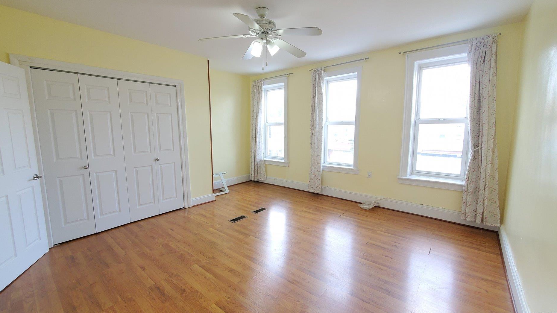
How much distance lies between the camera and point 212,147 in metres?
5.06

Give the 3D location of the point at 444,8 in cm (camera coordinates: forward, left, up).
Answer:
(230, -174, 156)

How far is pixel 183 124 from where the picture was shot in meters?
3.73

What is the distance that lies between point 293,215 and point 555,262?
106 inches

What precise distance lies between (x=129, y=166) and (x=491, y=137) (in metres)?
4.89

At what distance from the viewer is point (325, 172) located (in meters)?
4.54

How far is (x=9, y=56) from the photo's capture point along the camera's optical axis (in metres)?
2.28

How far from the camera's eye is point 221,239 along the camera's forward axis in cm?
277

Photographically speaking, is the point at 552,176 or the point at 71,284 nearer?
the point at 552,176

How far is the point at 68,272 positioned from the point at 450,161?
4.87 meters

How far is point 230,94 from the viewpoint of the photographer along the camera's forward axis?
208 inches

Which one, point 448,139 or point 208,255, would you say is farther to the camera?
point 448,139

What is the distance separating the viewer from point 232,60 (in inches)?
164

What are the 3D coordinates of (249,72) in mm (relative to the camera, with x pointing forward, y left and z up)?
(5200, 697, 1992)

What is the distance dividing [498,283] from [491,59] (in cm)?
257

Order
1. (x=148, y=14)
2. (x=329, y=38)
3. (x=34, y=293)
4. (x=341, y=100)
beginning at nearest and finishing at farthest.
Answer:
(x=34, y=293) < (x=148, y=14) < (x=329, y=38) < (x=341, y=100)

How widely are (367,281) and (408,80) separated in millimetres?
2974

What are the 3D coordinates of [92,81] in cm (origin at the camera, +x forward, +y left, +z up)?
(281, 240, 97)

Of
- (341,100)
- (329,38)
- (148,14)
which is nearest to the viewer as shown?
(148,14)

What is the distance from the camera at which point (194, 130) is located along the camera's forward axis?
3.92m

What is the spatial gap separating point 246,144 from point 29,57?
157 inches

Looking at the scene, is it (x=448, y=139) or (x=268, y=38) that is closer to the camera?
(x=268, y=38)

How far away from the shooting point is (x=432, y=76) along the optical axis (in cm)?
332
